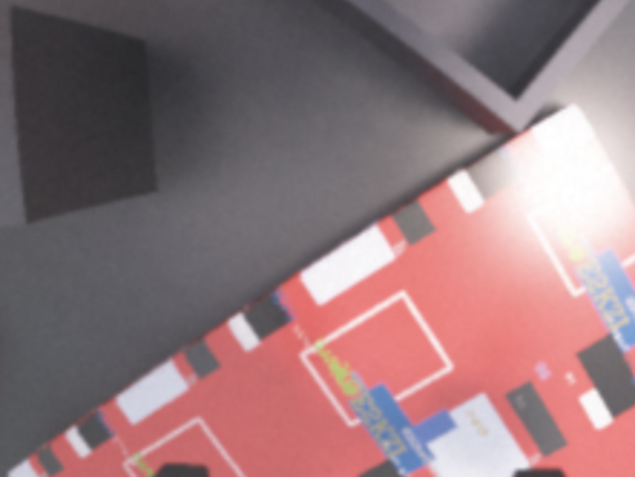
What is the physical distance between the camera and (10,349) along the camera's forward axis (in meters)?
0.199

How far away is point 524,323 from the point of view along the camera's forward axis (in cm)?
15.3

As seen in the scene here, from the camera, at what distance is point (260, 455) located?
0.561 ft

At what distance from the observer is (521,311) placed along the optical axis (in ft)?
0.501

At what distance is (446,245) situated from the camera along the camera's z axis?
154 mm

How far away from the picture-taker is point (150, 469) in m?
0.178

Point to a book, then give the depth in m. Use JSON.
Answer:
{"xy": [420, 441], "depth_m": 0.162}

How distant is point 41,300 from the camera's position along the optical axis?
194 mm
